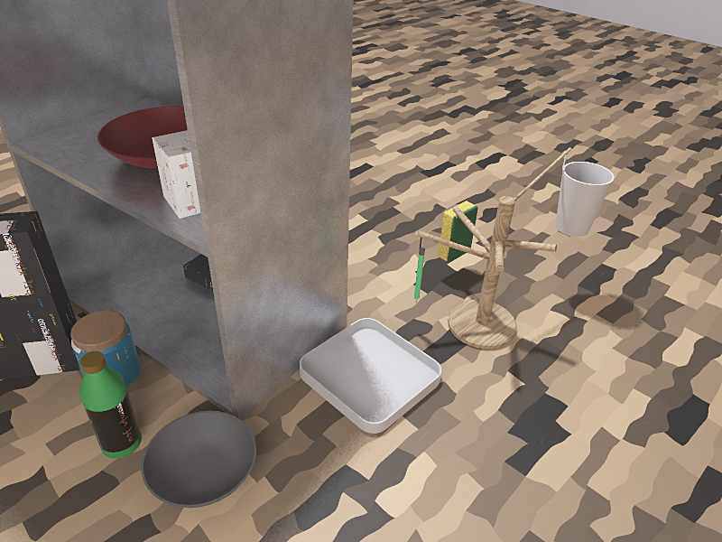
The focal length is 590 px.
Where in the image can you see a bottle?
(108, 406)

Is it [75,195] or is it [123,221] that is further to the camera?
[123,221]

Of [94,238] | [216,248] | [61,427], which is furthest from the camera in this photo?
[94,238]

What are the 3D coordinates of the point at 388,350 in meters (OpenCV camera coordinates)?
(0.049, 0.143, 1.055)

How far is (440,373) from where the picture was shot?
0.988m

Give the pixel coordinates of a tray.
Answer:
[370, 374]

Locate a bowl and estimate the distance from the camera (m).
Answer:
[199, 459], 0.866 m

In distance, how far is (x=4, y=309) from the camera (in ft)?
2.950

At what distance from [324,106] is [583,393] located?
63.5 cm

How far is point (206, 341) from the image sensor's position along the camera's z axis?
41.31 inches

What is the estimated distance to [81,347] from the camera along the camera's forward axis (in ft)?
2.963

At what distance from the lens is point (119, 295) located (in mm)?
1140

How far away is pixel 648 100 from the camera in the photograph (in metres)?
2.071

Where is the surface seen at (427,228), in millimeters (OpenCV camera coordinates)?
(155, -98, 1380)

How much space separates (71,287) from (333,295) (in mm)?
528

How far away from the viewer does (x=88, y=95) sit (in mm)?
1020

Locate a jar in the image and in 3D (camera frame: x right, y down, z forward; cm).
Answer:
(107,341), at (-38.9, 10.8, 90.6)

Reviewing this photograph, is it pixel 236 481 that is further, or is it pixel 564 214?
pixel 564 214

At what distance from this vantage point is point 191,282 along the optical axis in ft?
3.868

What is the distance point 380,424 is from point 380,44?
1987 mm

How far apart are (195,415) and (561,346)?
0.652 metres
